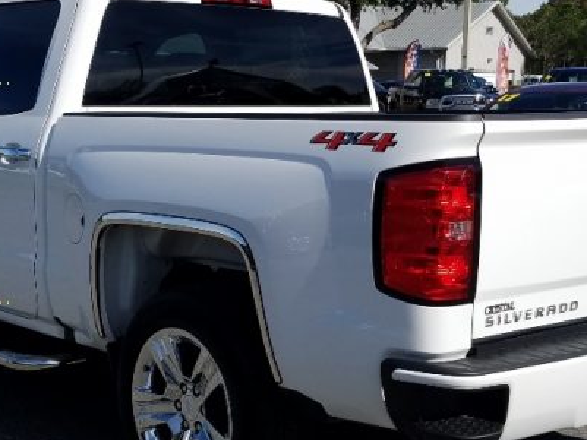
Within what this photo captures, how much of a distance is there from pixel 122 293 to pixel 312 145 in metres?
1.26

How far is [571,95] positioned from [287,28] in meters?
6.77

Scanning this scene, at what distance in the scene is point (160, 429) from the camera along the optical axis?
4.12m

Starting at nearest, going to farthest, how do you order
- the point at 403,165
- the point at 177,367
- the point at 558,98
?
1. the point at 403,165
2. the point at 177,367
3. the point at 558,98

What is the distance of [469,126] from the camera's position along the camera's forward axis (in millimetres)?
3180

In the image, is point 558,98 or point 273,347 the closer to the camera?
point 273,347

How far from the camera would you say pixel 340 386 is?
11.1ft

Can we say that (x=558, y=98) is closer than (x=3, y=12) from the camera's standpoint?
No

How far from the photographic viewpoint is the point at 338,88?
5.65 m

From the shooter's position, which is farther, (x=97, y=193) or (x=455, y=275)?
(x=97, y=193)

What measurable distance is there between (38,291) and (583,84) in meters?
8.95

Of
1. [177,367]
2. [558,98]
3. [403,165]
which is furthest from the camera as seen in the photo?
[558,98]

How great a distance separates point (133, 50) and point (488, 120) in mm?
2093

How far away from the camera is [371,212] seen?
10.6ft

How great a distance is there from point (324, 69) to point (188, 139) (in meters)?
1.86

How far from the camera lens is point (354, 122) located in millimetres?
3379

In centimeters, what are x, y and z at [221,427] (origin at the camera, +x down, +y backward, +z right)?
(75, -390, -26)

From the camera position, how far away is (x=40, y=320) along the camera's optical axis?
4645mm

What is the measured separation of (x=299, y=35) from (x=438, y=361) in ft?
8.81

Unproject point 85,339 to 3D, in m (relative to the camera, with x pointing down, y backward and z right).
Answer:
(0.50, -4.47, -0.86)

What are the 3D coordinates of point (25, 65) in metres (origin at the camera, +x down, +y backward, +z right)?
(-0.69, -4.82, -1.20)

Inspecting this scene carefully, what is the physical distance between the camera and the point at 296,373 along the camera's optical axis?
3.50m

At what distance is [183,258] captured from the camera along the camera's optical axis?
13.8 feet
